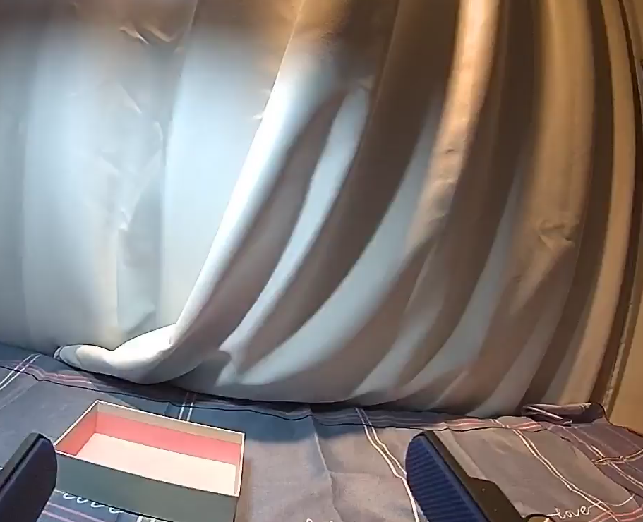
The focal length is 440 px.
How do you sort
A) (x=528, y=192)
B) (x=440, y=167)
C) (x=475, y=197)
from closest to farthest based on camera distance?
(x=440, y=167), (x=475, y=197), (x=528, y=192)

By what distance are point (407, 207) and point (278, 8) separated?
1.172 feet

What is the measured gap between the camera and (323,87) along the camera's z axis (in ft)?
1.70

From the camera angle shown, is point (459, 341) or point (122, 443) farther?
point (459, 341)

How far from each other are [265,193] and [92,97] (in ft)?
1.04

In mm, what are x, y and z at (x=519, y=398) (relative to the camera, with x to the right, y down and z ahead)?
(457, 287, 871)

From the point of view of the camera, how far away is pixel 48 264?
0.61 m

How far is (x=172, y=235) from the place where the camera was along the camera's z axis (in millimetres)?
622

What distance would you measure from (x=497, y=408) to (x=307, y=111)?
72.0 centimetres

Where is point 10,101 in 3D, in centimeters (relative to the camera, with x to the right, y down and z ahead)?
(-45.0, -26.2, 50.2)

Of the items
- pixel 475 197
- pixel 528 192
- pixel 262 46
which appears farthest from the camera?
pixel 528 192

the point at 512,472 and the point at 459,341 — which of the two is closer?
the point at 512,472

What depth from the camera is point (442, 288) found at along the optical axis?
2.301 feet

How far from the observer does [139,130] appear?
627mm

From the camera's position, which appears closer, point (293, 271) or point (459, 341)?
point (293, 271)

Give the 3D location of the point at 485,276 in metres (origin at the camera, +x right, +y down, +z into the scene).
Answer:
(0.304, 0.021, 0.759)

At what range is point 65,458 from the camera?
0.34m

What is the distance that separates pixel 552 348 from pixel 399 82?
0.66 m

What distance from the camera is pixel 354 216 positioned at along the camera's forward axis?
63.0 cm

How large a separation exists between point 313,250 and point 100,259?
0.36 metres

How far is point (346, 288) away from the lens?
0.66m

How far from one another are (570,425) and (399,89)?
78.2cm

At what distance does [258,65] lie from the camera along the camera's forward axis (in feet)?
1.92
